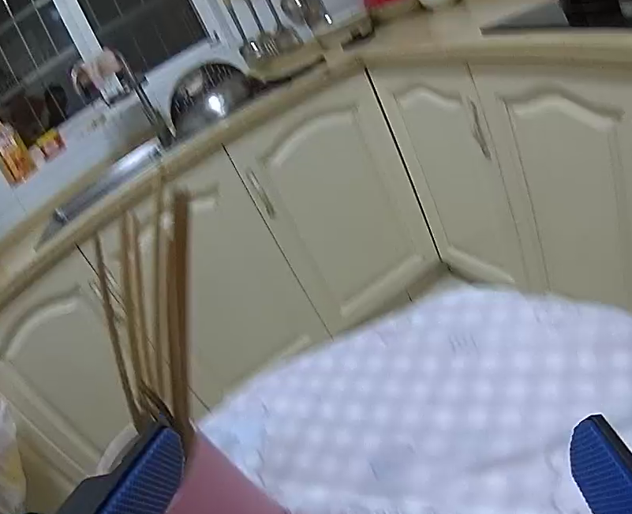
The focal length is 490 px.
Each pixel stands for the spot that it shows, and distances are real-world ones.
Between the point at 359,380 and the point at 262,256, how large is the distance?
0.926 meters

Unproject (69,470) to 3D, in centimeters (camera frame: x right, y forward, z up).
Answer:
(-74.4, 119.8, -60.1)

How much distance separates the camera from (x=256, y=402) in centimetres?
41.7

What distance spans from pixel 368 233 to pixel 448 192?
0.883 ft

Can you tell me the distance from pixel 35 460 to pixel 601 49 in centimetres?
161.9

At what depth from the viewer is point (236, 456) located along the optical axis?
37.0 cm

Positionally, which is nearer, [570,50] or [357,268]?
[570,50]

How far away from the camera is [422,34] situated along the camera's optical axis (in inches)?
44.33

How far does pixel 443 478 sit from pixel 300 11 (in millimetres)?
1738

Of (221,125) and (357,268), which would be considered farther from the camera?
(357,268)

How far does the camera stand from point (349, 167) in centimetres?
131.5

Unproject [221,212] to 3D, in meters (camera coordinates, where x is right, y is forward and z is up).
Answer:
(-0.237, 1.202, 0.111)

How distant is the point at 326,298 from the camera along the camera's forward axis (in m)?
1.409

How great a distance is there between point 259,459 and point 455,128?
91.3 cm

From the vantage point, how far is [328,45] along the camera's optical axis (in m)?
1.610

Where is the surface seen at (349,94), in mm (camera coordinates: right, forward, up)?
(80, 1247, 432)

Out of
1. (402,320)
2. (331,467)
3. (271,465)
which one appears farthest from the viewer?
(402,320)

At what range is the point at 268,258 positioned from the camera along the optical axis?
1295mm

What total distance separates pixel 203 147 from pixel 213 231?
0.212 m

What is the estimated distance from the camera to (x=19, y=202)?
4.816 ft

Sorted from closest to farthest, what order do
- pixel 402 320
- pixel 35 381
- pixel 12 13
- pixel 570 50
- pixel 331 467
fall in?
1. pixel 331 467
2. pixel 402 320
3. pixel 570 50
4. pixel 35 381
5. pixel 12 13

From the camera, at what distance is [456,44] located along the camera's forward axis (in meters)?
0.876

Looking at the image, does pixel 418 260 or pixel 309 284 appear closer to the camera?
pixel 309 284
